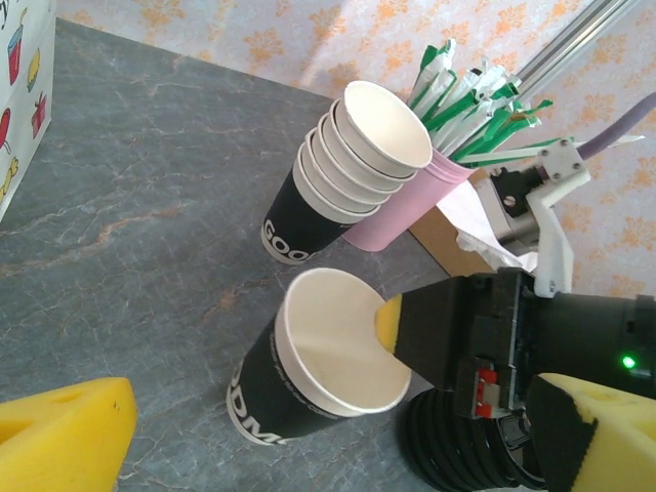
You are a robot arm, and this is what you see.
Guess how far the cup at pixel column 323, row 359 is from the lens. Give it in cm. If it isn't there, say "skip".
25.1 centimetres.
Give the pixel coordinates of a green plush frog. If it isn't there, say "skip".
skip
